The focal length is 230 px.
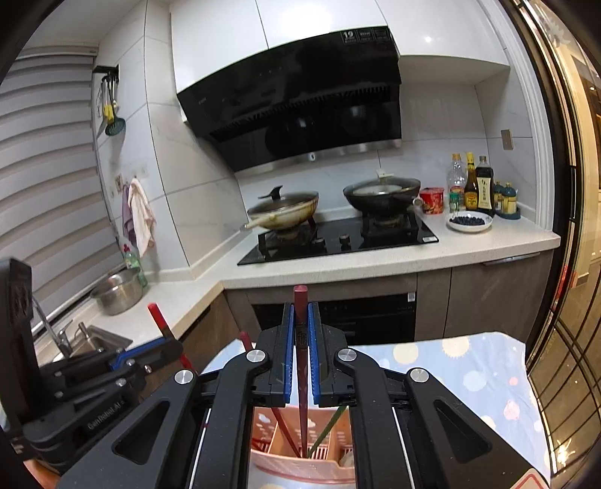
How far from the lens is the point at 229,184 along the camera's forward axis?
119.5cm

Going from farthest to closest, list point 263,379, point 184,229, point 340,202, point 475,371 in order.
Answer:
point 340,202 > point 184,229 > point 475,371 > point 263,379

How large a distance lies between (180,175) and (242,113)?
0.36 metres

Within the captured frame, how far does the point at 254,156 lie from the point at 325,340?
3.854ft

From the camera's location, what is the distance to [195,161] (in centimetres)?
92.7

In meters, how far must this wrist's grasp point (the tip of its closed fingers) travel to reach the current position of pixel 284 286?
0.66

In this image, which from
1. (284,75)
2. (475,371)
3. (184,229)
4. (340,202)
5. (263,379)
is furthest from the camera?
(340,202)

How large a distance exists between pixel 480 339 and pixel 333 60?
93.8 cm

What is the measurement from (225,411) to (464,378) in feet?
1.45

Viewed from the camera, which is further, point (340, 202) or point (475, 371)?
point (340, 202)

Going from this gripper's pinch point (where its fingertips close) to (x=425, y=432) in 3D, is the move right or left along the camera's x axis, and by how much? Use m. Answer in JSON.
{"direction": "right", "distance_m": 0.030}

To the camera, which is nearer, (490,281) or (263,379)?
(263,379)

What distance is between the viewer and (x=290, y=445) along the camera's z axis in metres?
0.23

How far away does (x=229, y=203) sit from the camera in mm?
1191

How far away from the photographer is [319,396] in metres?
0.06

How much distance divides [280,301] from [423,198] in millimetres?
789

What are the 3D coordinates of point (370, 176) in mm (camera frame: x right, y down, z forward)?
(351, -392, 1112)

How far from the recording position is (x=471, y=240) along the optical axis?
63.8cm

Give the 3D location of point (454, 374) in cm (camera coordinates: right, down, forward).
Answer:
(28.0, 22.2, 31.7)

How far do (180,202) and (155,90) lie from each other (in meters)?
0.52

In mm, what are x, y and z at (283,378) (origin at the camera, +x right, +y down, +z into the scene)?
(-6, 41, 67)

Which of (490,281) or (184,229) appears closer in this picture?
(490,281)

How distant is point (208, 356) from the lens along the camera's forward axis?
70.1 centimetres

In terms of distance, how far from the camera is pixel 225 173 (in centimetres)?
116.7

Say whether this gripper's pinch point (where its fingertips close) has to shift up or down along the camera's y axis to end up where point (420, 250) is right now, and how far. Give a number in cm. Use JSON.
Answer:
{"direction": "up", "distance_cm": 4.5}

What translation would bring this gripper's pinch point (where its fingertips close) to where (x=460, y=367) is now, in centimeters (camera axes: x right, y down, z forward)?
(29.6, 17.8, 19.5)

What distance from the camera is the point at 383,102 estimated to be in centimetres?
80.6
